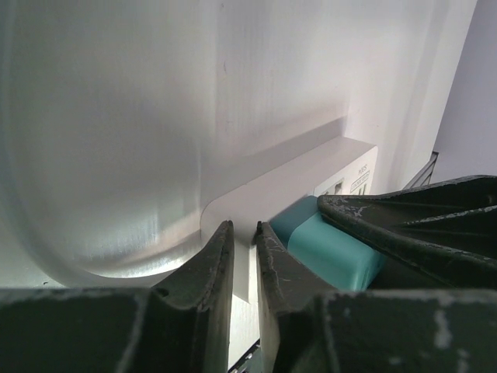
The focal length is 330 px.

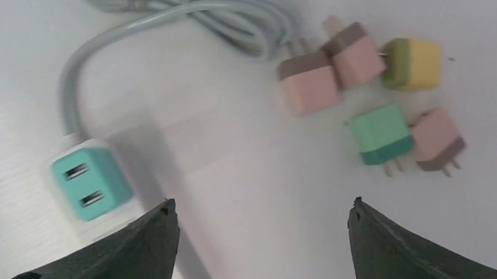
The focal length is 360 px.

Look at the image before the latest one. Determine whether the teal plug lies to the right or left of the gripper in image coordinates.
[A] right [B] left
A

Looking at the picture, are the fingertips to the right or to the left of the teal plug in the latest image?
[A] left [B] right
B

